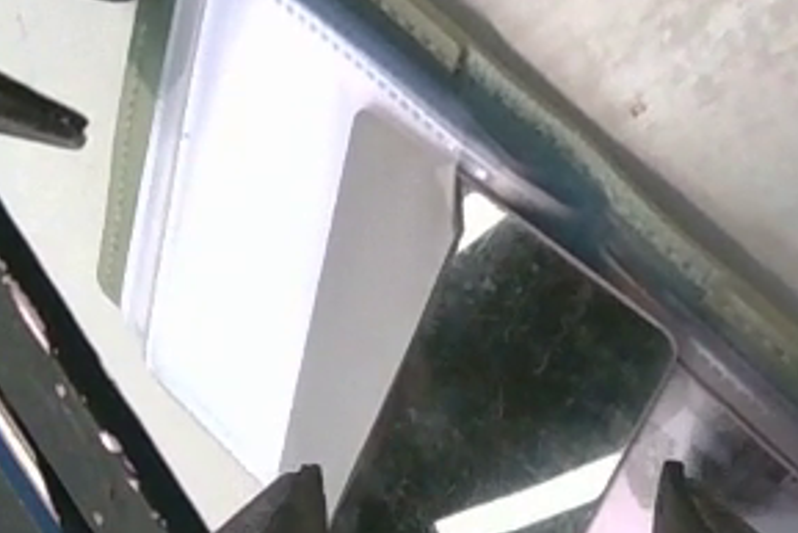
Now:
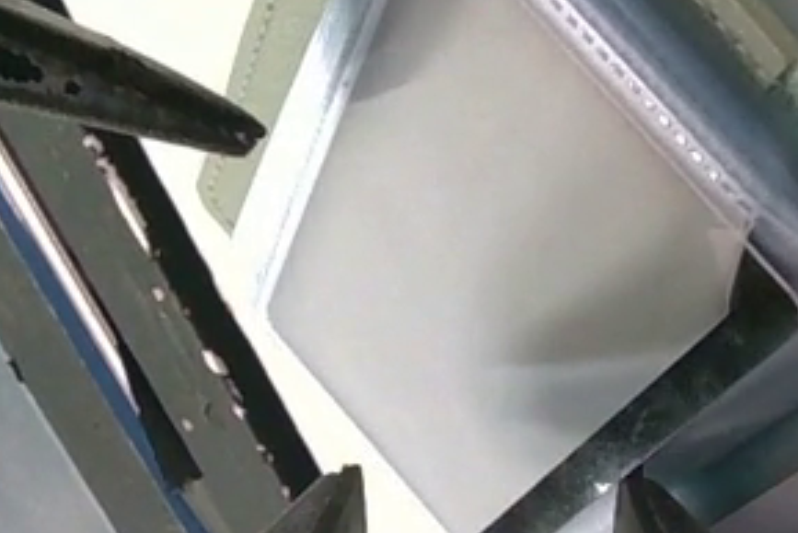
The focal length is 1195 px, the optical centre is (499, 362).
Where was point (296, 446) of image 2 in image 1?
[181, 501]
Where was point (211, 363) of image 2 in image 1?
[108, 443]
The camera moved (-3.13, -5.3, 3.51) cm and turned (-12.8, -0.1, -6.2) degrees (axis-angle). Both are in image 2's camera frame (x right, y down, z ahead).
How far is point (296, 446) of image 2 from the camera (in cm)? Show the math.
Same point in image 1: (181, 501)
Lens distortion: small
With the camera's turn undone = (181, 501) rotated by (12.8, 0.1, 6.2) degrees = (184, 198)
Disparity in y = 198 − 446 = -248 px
Pixels from centre = 198 − 362 = -164 px
Depth = (focal length × move down − pixels from centre × move ahead) ÷ disparity = (1195 × (-5.3) − (-164) × 3.51) ÷ (-248) = (-6333.5 − (-575.64)) ÷ (-248) = -5757.86 ÷ (-248) = 23.2 cm
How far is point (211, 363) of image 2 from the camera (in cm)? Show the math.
Same point in image 1: (108, 443)
Lens distortion: small
With the camera's turn undone = (108, 443) rotated by (12.8, 0.1, 6.2) degrees = (113, 131)
Disparity in y = 131 − 363 = -232 px
Pixels from centre = 131 − 362 = -231 px
Depth = (focal length × move down − pixels from centre × move ahead) ÷ disparity = (1195 × (-5.3) − (-231) × 3.51) ÷ (-232) = (-6333.5 − (-810.81)) ÷ (-232) = -5522.69 ÷ (-232) = 23.8 cm
